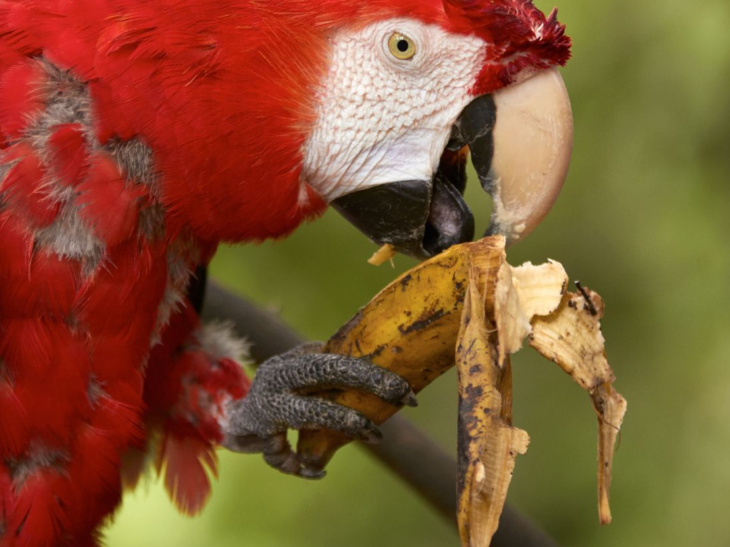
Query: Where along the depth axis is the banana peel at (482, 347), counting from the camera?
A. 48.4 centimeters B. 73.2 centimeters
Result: A.
